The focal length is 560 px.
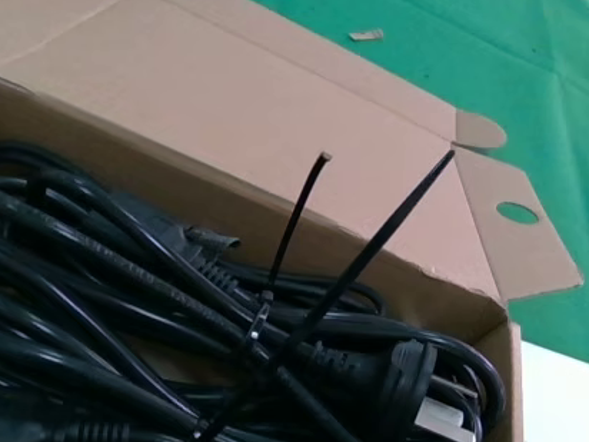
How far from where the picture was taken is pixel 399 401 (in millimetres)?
174

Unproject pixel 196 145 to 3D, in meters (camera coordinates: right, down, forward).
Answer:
(-0.041, -0.031, 0.238)

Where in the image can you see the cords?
(145, 369)

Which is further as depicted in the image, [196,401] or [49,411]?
[196,401]

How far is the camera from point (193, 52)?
320mm

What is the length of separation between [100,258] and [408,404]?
112 millimetres

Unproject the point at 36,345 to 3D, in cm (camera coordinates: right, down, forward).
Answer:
(-7.9, 3.8, 17.3)

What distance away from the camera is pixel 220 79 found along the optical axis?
1.008 ft

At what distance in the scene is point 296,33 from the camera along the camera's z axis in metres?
0.40

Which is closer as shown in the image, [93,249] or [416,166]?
[93,249]

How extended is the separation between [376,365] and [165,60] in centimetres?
19.4

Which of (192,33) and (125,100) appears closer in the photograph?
(125,100)

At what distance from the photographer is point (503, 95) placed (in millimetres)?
471

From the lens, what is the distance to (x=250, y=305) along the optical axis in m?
0.21

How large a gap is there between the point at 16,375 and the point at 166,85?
0.492 ft

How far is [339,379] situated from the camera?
0.18 metres

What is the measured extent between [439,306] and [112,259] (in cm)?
14.2

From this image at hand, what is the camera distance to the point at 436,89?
436mm
